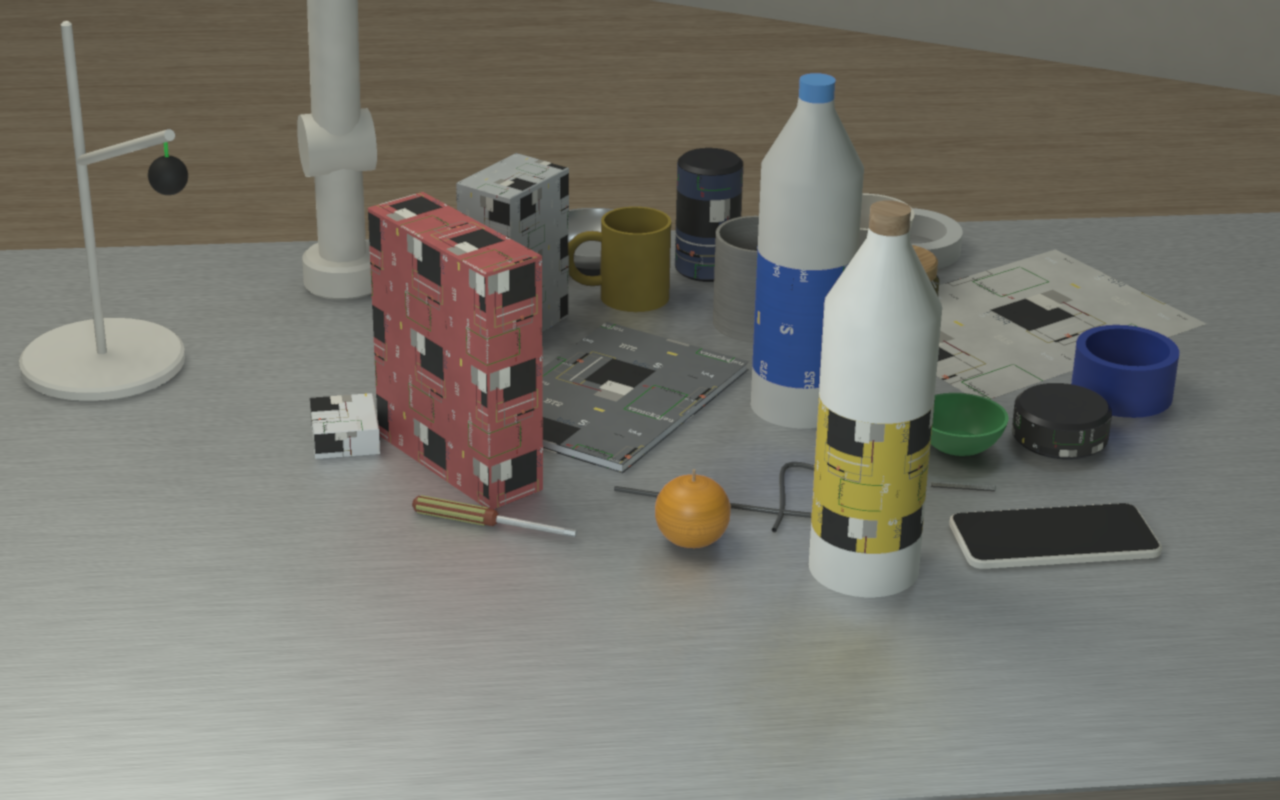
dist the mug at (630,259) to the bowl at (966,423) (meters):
0.38
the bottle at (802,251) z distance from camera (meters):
1.90
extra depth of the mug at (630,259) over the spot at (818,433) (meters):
0.44
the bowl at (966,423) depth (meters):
1.98
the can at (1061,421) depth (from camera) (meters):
1.93
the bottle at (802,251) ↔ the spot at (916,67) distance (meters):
3.39
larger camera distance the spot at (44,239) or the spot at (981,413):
spot at (44,239)
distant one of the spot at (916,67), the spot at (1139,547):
spot at (916,67)
